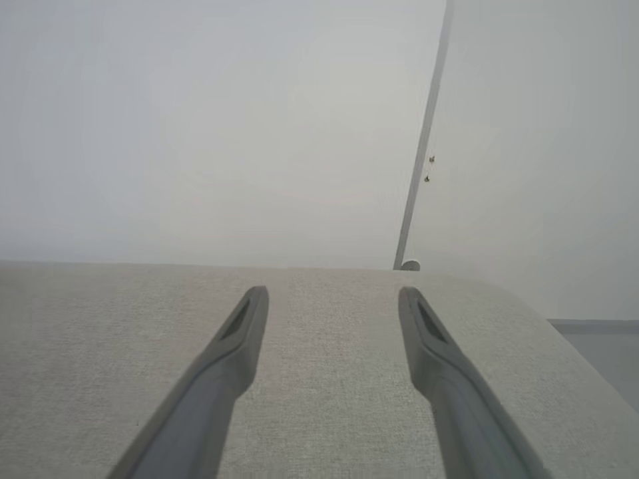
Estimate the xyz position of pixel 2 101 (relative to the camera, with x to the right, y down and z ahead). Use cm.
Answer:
(-45.8, -20.0, 48.1)

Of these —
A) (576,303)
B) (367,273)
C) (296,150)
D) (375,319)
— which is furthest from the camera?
(576,303)

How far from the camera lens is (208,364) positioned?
74 millimetres

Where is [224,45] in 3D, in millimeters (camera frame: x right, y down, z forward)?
(-130, -267, 473)

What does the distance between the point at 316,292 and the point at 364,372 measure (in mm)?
130

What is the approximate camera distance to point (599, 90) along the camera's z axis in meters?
0.569

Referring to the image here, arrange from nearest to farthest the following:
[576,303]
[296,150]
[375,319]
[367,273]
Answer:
[375,319]
[367,273]
[296,150]
[576,303]

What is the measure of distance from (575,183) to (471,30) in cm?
36.5

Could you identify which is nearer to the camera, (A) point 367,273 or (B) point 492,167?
(A) point 367,273

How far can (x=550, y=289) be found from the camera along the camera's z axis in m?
0.741

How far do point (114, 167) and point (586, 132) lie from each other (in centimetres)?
82.9

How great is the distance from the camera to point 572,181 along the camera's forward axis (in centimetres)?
63.6

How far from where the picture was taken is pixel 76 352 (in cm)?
26.1

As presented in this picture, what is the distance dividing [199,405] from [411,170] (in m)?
0.550

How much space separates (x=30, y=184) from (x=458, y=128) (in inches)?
28.40

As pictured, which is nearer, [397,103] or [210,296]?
[210,296]

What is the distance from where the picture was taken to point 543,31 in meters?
0.528

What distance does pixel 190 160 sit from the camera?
21.07 inches

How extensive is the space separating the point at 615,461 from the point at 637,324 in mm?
862

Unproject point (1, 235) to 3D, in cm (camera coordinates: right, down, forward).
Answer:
(-54.6, -0.8, 56.3)

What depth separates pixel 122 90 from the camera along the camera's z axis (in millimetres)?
488

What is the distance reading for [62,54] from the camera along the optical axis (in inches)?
18.23
